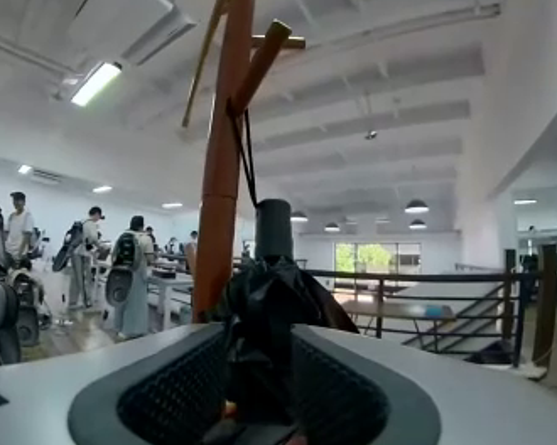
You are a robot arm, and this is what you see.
How far from pixel (338, 211) is the umbrella at (260, 272)?
A: 12.0 meters
B: 5.6 meters
C: 2.6 meters
B

Which has more distance from the camera: pixel (338, 211) or the umbrella at (260, 272)?
A: pixel (338, 211)
B: the umbrella at (260, 272)
A

Say the depth of pixel (436, 91).
A: 1.4 meters
B: 6.6 meters
C: 3.0 meters
C

